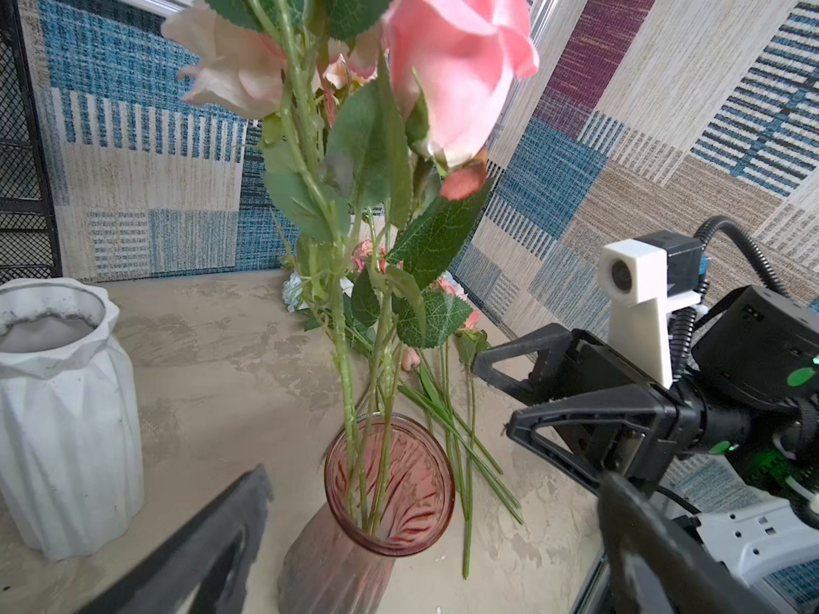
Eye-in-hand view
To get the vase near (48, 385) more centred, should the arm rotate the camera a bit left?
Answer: yes
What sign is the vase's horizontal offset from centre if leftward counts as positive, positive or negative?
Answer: positive
